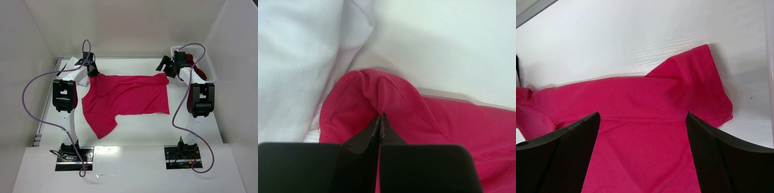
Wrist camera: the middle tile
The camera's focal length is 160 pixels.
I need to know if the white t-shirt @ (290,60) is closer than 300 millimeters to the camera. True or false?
True.
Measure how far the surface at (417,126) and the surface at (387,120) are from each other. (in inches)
2.8 inches.
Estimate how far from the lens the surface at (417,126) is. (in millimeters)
184 millimeters.
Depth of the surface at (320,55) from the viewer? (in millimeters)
118 millimeters.
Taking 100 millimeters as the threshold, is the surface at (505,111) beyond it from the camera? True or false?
True.
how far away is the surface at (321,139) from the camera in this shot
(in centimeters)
16.2 centimeters.
